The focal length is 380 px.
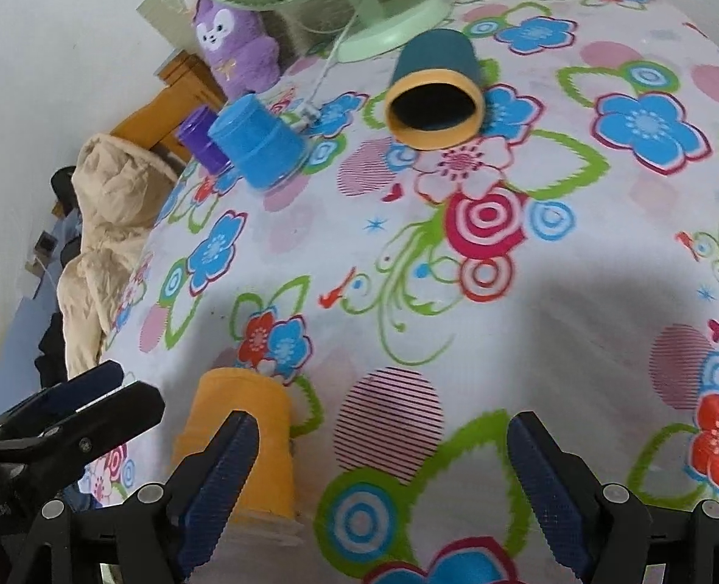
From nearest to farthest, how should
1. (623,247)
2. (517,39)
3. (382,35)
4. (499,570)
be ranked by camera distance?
(499,570), (623,247), (517,39), (382,35)

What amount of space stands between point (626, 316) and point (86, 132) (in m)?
1.137

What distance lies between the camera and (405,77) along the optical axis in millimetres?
211

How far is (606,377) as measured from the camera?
128 millimetres

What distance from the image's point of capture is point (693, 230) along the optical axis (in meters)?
0.129

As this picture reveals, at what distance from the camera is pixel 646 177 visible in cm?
15.4

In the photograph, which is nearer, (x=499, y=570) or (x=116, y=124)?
(x=499, y=570)

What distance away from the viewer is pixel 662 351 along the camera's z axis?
0.389 ft

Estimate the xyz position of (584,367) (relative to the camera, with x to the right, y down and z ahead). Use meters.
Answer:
(0.095, 0.031, 0.136)

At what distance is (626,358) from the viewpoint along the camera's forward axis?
127mm

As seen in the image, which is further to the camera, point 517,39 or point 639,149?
point 517,39

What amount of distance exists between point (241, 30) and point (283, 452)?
0.578 metres

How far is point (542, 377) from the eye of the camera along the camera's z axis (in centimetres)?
14.4

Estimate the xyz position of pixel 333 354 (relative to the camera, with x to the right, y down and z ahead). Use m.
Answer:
(-0.015, 0.035, 0.209)

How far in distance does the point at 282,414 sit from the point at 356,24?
1.602ft

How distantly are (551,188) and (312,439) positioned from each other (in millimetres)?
191

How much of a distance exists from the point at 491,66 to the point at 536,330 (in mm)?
245

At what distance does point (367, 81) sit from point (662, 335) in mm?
365

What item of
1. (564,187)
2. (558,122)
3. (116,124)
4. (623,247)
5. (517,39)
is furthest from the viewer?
(116,124)

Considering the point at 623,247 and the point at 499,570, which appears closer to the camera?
the point at 499,570

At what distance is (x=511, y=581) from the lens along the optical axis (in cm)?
10.7

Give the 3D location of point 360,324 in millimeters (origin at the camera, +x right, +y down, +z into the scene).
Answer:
(1, 18, 209)

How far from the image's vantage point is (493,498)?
0.428 ft
